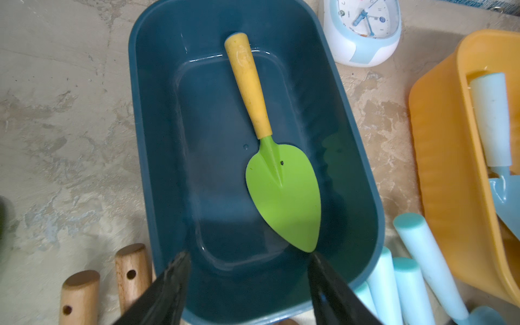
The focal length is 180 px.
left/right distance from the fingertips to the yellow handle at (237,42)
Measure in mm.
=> left 15 mm
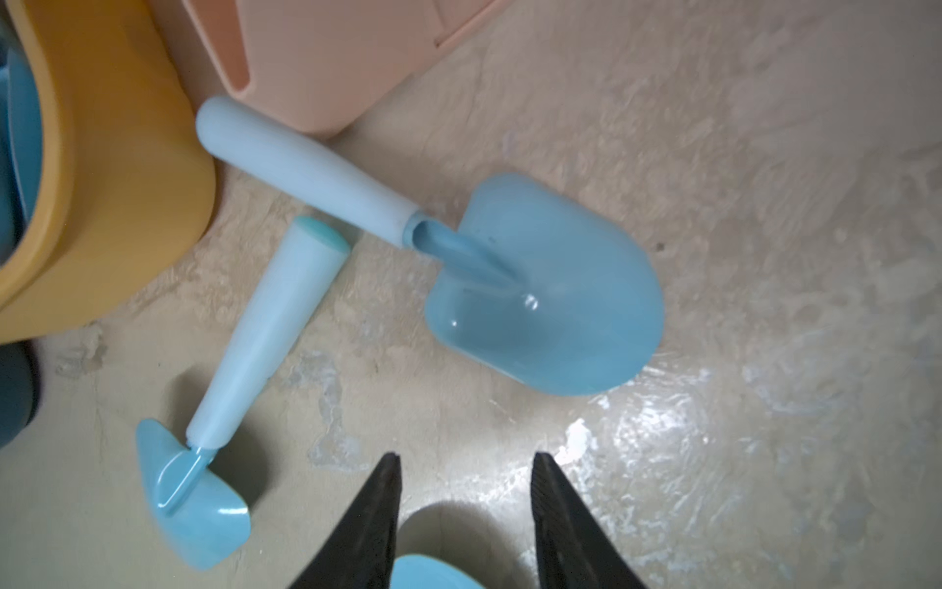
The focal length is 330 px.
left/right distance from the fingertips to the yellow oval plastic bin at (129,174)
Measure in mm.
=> left 127 mm
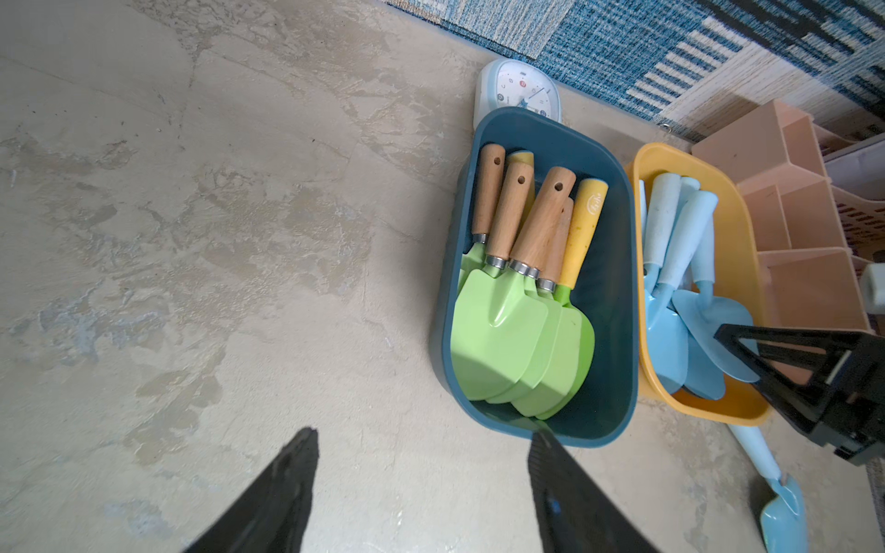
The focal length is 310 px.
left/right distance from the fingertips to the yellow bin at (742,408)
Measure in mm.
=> right 292 mm
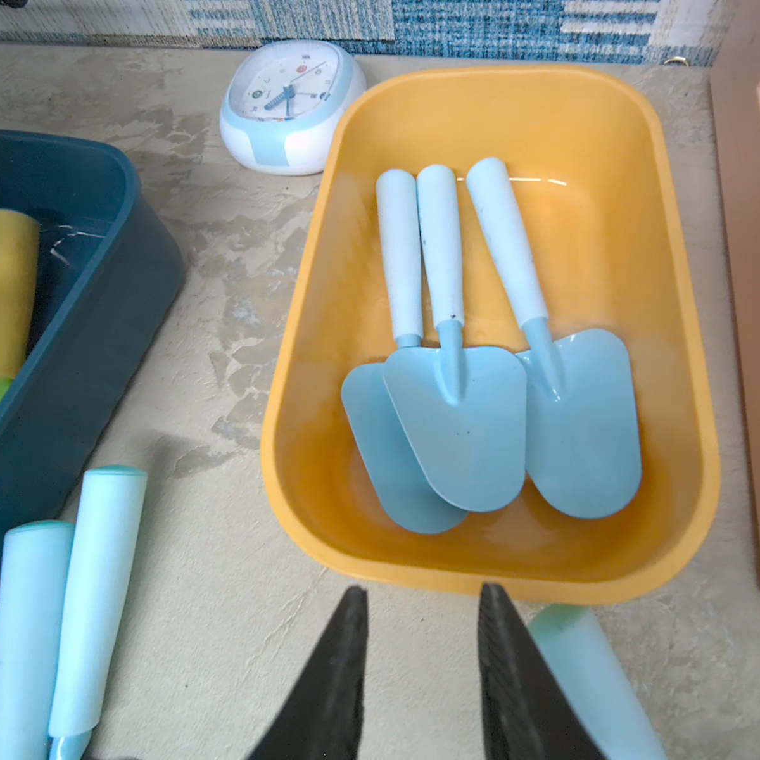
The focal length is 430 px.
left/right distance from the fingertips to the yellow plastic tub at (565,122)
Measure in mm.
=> right 82 mm
